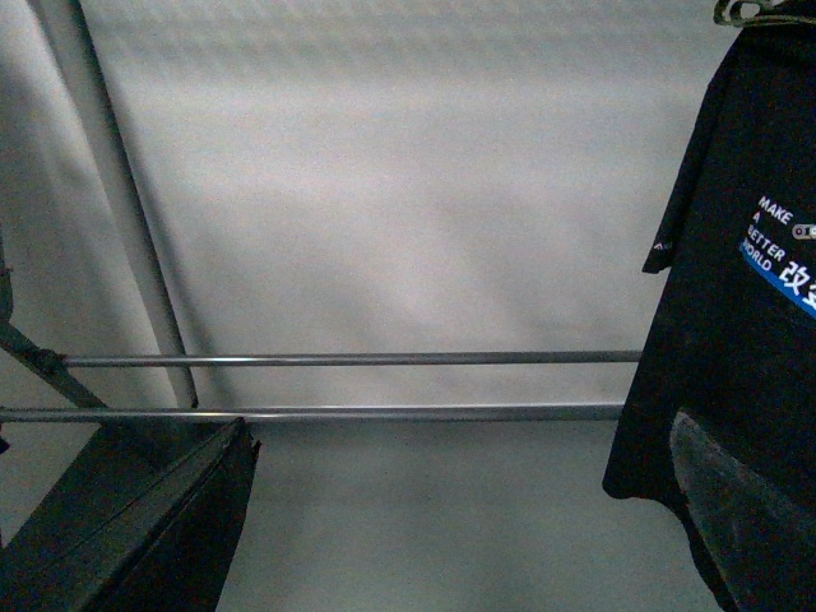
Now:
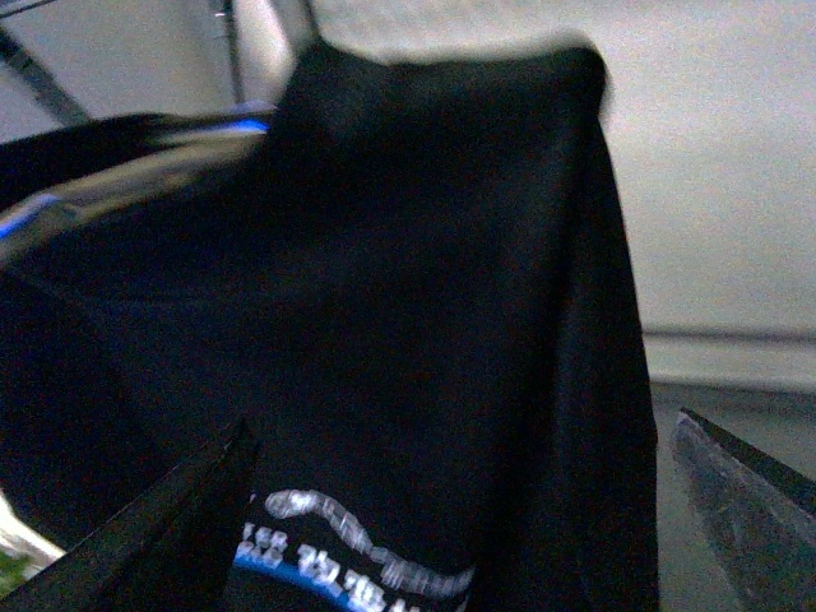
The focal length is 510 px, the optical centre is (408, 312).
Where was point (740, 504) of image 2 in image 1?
on the gripper
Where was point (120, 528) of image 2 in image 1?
on the gripper
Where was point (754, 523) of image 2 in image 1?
on the gripper
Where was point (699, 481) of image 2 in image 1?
on the gripper
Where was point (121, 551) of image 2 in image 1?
on the gripper
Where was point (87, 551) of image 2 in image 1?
on the gripper
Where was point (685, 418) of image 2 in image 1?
on the gripper
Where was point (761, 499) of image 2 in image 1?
on the gripper
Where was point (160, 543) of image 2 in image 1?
on the gripper
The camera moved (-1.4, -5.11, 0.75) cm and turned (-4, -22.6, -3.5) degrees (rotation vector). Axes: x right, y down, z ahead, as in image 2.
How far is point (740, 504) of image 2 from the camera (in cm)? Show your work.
In image 1: it moves with the camera, so can't triangulate
Depth by eye ≈ 8.2 cm
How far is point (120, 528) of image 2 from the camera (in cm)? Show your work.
In image 1: it moves with the camera, so can't triangulate
Depth by eye ≈ 7.0 cm
